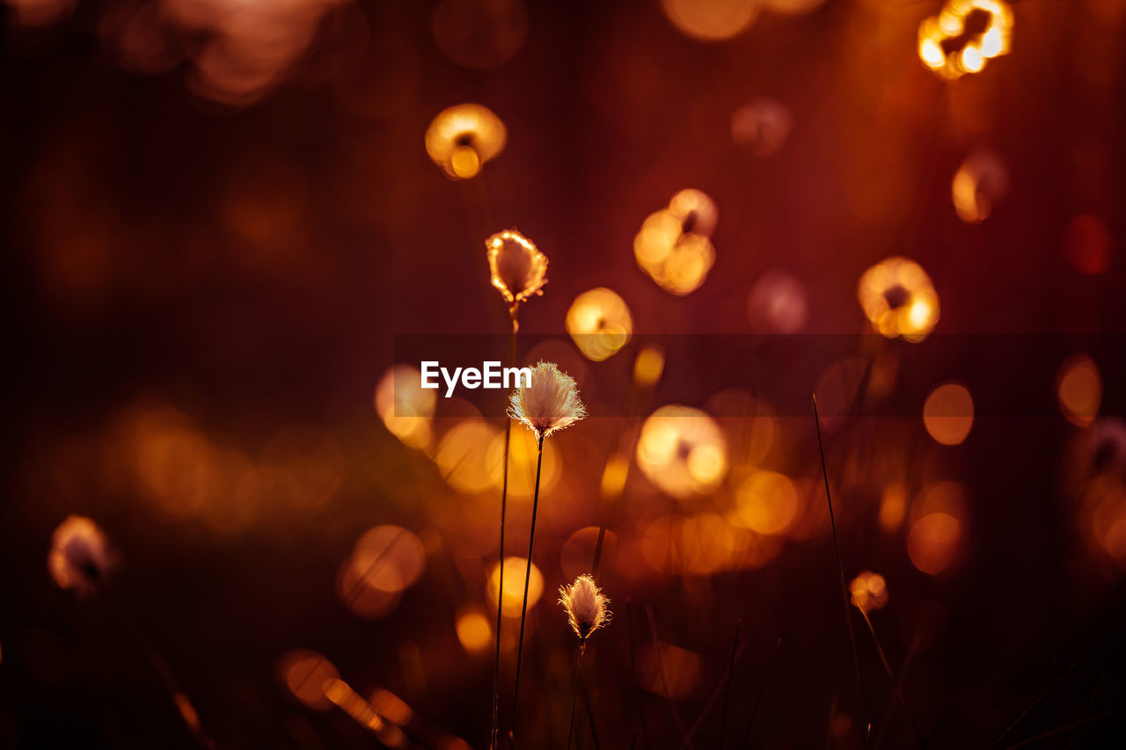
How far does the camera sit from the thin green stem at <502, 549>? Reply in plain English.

From where the picture was taken, the thin green stem at <502, 549> is about 26.7cm away.

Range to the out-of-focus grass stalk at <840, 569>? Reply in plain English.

The image puts the out-of-focus grass stalk at <840, 569> at a depth of 28.6cm.

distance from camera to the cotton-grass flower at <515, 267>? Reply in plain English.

The estimated depth of the cotton-grass flower at <515, 267> from the camera is 31.7cm.

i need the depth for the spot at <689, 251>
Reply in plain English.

The spot at <689, 251> has a depth from the camera of 47.3cm.

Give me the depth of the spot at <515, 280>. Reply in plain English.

The distance from the camera to the spot at <515, 280> is 32.0cm.

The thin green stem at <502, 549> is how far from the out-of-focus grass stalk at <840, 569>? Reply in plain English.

The actual distance between the out-of-focus grass stalk at <840, 569> and the thin green stem at <502, 549> is close to 13.5cm.

